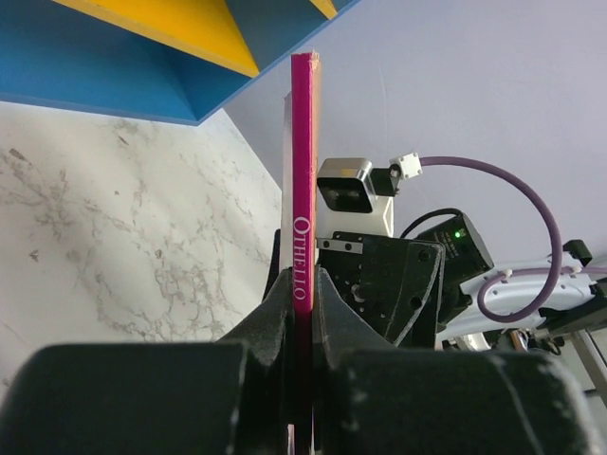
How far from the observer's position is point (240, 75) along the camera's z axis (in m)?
0.54

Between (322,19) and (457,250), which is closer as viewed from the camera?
(457,250)

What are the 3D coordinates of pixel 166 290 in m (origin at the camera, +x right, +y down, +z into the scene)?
(-0.159, 0.069, 0.415)

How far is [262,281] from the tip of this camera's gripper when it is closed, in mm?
434

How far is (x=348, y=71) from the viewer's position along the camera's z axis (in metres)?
0.68

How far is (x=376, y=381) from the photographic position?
0.106 ft

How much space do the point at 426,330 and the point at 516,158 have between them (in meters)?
0.57

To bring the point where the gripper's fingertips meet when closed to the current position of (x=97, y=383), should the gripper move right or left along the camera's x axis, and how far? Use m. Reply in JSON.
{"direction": "left", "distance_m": 0.017}

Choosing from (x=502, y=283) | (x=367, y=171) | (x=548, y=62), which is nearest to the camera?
(x=367, y=171)

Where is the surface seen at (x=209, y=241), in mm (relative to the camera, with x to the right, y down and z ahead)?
(-136, 17, 509)

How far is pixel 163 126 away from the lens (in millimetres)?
532

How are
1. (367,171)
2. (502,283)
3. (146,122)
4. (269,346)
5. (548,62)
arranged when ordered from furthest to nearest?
(548,62), (146,122), (502,283), (367,171), (269,346)

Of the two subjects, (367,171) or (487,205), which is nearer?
(367,171)

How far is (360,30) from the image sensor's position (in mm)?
646

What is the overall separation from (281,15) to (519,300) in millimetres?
474

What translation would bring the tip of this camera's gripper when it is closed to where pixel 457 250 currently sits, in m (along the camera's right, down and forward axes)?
(0.129, 0.000, 0.168)

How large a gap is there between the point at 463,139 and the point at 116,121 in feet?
1.92

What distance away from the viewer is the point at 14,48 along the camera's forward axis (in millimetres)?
373

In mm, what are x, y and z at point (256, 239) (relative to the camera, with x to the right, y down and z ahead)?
(-85, 17, 607)

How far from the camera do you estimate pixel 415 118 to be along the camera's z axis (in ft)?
2.29

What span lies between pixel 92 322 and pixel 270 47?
412 millimetres

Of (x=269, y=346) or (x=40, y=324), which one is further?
(x=40, y=324)

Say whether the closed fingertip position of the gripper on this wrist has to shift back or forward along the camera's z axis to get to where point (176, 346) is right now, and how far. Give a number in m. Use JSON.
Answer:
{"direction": "back", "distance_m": 0.114}

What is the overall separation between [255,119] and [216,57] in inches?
11.07

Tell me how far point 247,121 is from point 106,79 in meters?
0.29

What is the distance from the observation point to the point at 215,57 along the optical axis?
17.43 inches

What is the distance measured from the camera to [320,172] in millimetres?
288
